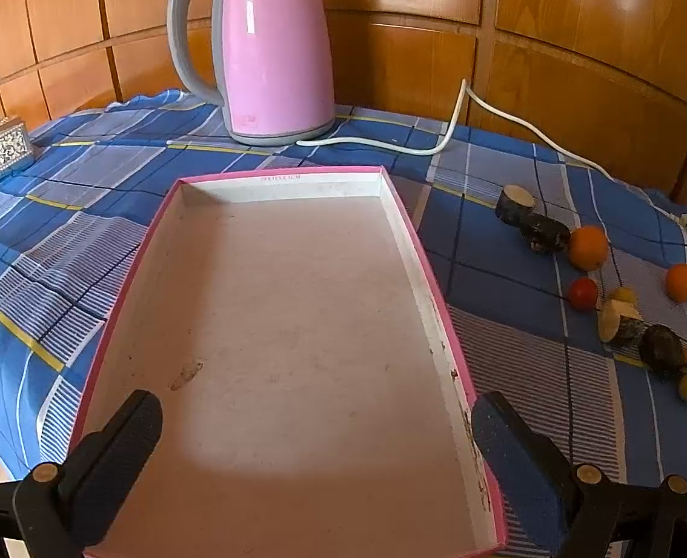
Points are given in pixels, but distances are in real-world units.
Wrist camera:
dist the spot at pixel column 142, row 298 to the spot at pixel column 17, row 118? Reply in plain English.

A string stretched from the spot at pixel column 142, row 298 to the spot at pixel column 17, row 118 would measure 22.4 inches.

I'm trying to figure out if the spot at pixel column 142, row 298 or the spot at pixel column 17, row 118 is closer to the camera. Which? Reply in plain English.

Depth-wise, of the spot at pixel column 142, row 298 and the spot at pixel column 17, row 118, the nearer is the spot at pixel column 142, row 298.

Looking at this photo, what's the depth of the spot at pixel column 40, row 348? Reply in plain English.

The scene depth at the spot at pixel column 40, row 348 is 7.6 inches.

How far into the scene is the spot at pixel column 499, row 517, counting from the camera? Reply in plain English.

The camera is separated from the spot at pixel column 499, row 517 by 4.6 inches.

The spot at pixel column 388, row 17 is how far from the camera? Reply in plain English.

As far as I can tell, the spot at pixel column 388, row 17 is 17.7 inches from the camera.

Please give distance of the spot at pixel column 499, row 517 from the spot at pixel column 388, row 17. Reply in plain English.

The real-world distance between the spot at pixel column 499, row 517 and the spot at pixel column 388, row 17 is approximately 22.9 inches.

i need the depth for the spot at pixel column 134, row 526
Reply in plain English.

The distance between the lens and the spot at pixel column 134, row 526 is 4.9 inches.

